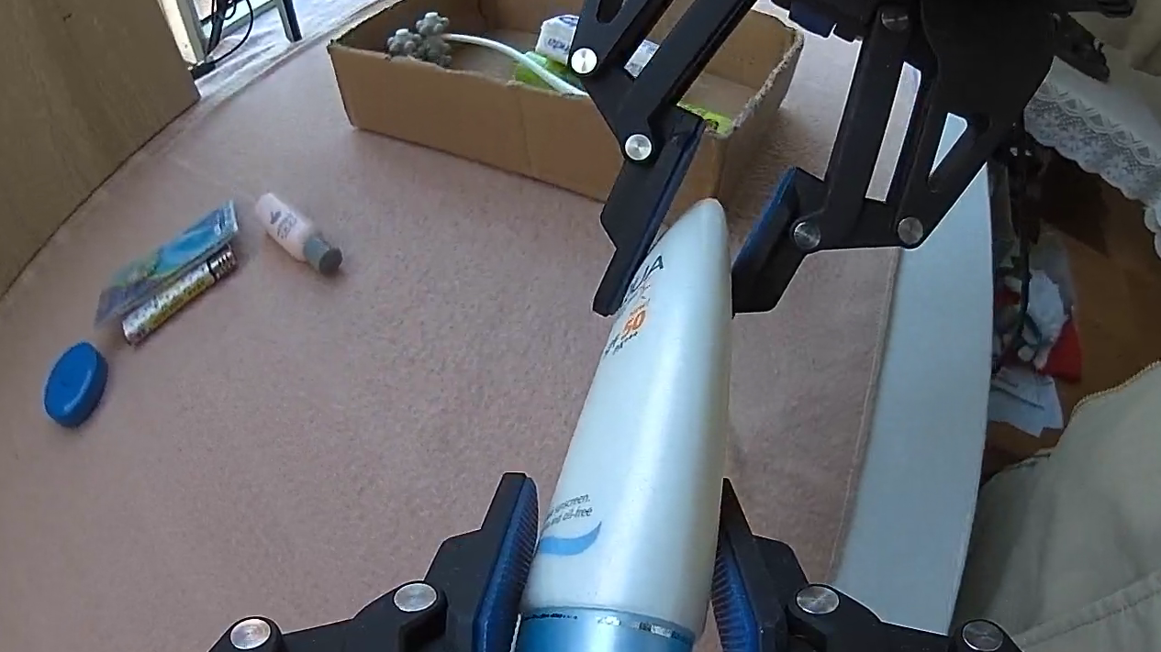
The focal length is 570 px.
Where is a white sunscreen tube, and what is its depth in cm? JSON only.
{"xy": [660, 414], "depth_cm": 10.5}
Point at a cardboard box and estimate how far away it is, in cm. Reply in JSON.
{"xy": [467, 106], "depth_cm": 27.6}
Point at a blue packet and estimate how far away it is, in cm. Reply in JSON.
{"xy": [173, 259], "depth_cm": 25.8}
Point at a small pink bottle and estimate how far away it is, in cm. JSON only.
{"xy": [293, 232], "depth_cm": 26.1}
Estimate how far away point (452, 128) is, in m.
0.297
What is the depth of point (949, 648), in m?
0.067
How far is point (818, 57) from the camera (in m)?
0.414
